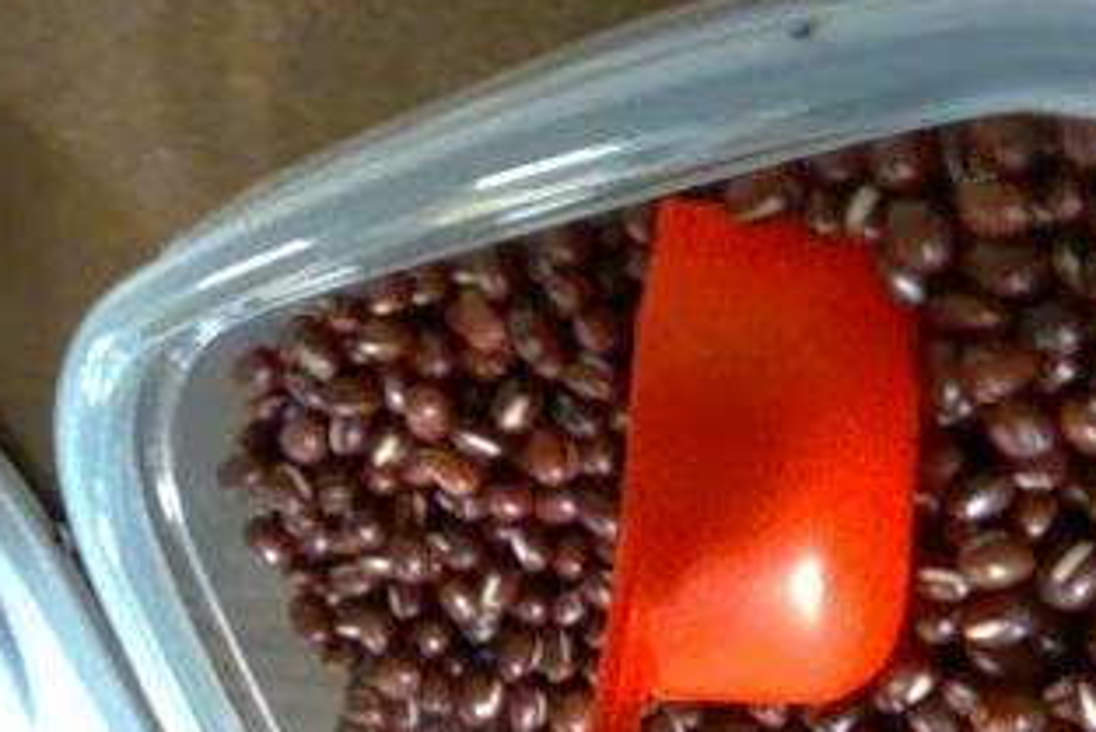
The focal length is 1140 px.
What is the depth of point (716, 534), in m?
0.11
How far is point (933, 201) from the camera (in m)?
0.11
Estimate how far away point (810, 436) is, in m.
0.11
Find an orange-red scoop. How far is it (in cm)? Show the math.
Location: (775, 341)
Edges: (626, 514), (908, 546)
Size in pixels = √((908 - 626)² + (546 - 514)²) = 284 px
Actual size ≈ 2.9 cm
Distance from the camera = focal length · actual size / size in pixels = 1140 · 2.9 / 284 = 11.6 cm
